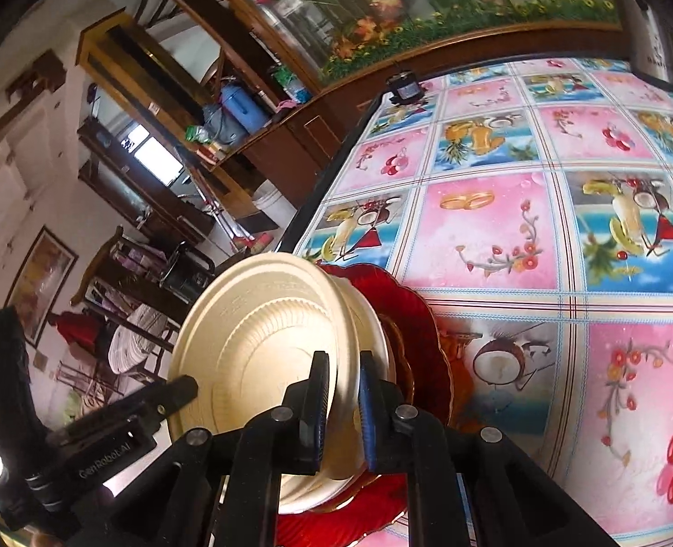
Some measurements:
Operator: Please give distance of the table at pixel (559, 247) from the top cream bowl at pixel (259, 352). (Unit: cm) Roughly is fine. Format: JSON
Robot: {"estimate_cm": 23}
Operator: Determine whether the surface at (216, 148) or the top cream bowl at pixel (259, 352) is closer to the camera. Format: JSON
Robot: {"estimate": "top cream bowl at pixel (259, 352)"}
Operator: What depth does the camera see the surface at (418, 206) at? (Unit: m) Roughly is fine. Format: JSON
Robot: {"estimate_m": 0.27}
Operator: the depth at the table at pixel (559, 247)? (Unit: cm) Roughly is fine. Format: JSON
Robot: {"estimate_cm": 16}
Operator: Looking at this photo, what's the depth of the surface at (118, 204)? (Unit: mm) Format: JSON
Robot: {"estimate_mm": 3461}
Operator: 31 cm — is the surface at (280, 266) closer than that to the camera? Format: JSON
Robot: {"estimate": true}
